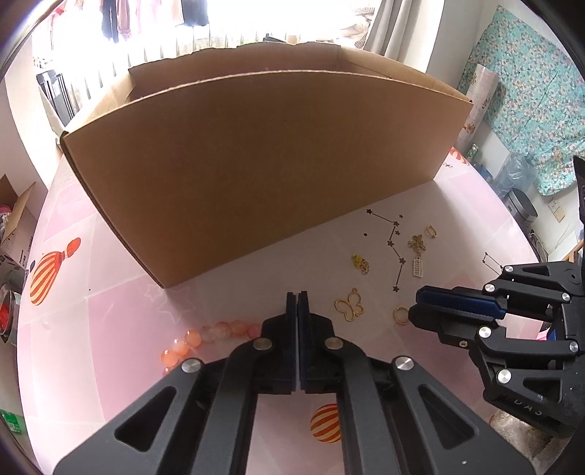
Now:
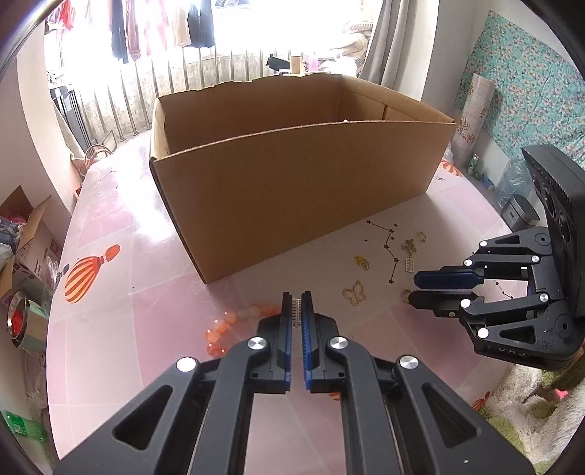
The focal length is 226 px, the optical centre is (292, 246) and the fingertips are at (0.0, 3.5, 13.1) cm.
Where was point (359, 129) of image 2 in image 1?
[365, 88]
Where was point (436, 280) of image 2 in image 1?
[447, 300]
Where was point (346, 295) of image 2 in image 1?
[340, 307]
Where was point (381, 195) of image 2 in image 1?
[385, 179]
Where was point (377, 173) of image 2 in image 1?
[382, 151]
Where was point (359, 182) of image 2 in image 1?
[360, 160]
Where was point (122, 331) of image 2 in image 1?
[79, 343]
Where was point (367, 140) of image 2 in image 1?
[374, 107]
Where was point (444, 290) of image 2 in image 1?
[459, 311]
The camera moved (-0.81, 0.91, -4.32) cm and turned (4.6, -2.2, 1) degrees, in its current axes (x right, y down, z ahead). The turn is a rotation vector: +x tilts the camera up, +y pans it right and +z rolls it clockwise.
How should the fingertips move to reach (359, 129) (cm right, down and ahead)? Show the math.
In image 1: (365, 88)
Lens distortion: too large to triangulate
Depth ≈ 12.6 cm
Right of the camera ≈ 4.4 cm
Down from the camera ≈ -7.6 cm
Offset = (right, down, depth) - fingertips = (4.4, -7.6, 12.6) - (0.0, 3.5, 13.1) = (4.4, -11.1, -0.5) cm
Is that point where the fingertips would close? no
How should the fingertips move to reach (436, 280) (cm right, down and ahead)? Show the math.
In image 1: (447, 300)
Lens distortion: too large to triangulate
Depth ≈ 14.8 cm
Right of the camera ≈ 11.2 cm
Down from the camera ≈ 2.6 cm
Offset = (right, down, depth) - fingertips = (11.2, 2.6, 14.8) - (0.0, 3.5, 13.1) = (11.2, -0.9, 1.7) cm
Is that point where the fingertips would close? no
